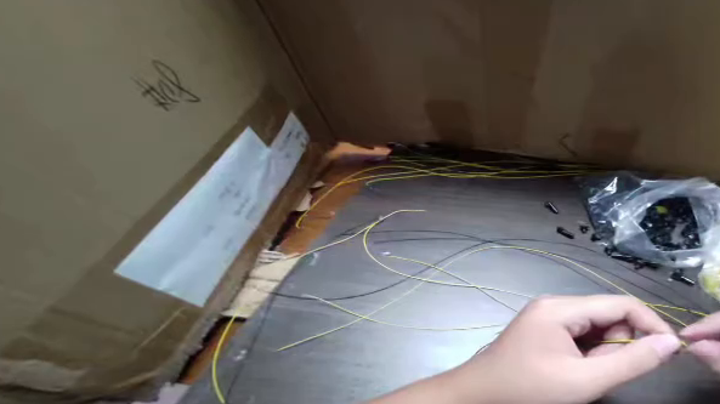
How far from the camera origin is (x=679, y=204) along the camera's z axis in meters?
0.36

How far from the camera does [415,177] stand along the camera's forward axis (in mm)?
532

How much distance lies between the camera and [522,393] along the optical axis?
0.540 feet

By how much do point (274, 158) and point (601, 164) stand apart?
0.39 meters

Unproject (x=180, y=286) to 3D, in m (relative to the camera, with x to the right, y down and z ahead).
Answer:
(-0.138, 0.096, 0.388)

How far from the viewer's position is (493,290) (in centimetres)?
33.8

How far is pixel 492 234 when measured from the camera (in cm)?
40.6

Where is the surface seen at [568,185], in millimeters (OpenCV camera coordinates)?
(253, -35, 444)

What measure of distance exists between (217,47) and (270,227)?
22.1 cm

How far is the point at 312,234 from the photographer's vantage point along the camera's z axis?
48.9cm

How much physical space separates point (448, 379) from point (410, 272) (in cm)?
18.7

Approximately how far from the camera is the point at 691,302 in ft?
0.87

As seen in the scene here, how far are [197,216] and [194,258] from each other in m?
0.05

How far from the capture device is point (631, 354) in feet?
0.49

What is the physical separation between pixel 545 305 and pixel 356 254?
0.26 meters

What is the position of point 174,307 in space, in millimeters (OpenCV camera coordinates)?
(-142, 117, 383)

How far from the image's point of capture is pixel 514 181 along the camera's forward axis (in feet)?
1.57

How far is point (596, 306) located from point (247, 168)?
1.227ft
